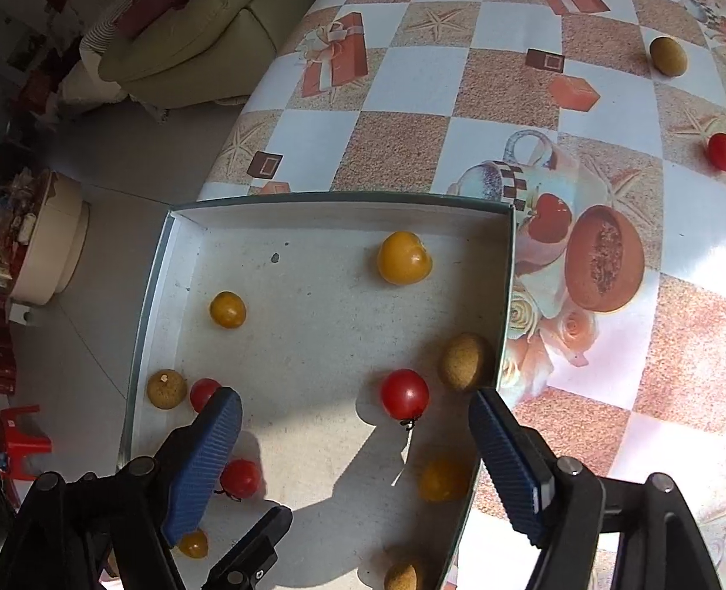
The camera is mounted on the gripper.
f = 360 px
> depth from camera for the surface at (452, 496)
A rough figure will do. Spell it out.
One hundred thirty-one millimetres.
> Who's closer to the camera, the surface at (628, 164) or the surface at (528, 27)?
The surface at (628, 164).
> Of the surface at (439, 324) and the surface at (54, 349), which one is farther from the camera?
The surface at (54, 349).
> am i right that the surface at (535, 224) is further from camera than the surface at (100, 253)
No.
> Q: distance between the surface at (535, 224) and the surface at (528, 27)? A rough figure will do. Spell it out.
One hundred sixty millimetres.
